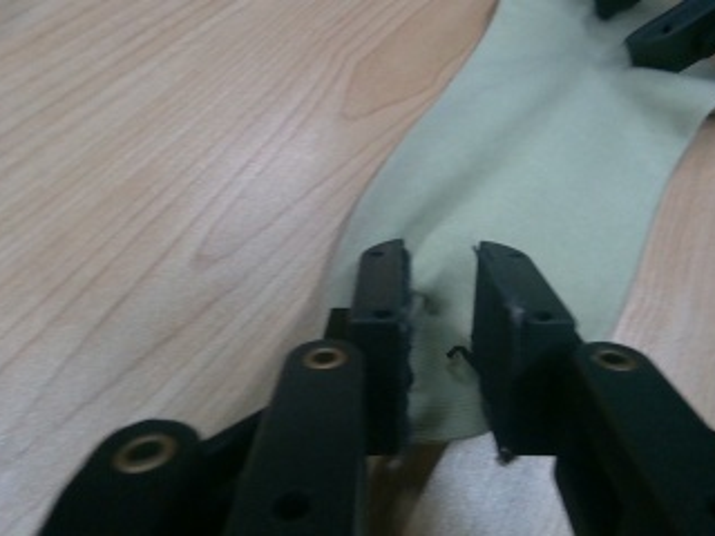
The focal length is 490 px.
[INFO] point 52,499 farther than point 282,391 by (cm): 2.4
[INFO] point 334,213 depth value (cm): 12.4
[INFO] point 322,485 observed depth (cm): 5.1
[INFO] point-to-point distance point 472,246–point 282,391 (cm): 5.8
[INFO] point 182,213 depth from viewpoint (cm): 11.8
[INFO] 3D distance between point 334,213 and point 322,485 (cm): 8.2
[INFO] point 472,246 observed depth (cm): 10.5
